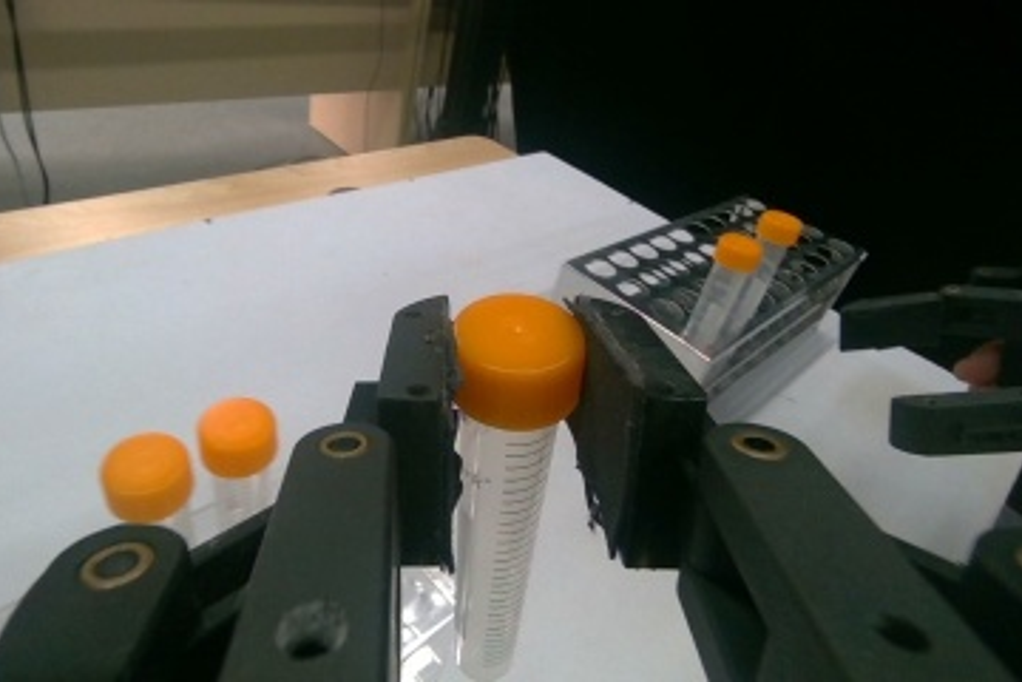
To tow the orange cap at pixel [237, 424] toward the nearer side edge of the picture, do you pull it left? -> yes
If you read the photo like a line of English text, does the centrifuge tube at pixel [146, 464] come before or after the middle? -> before
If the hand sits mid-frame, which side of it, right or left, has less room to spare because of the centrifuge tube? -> left
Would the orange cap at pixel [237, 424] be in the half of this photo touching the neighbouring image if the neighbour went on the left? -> yes
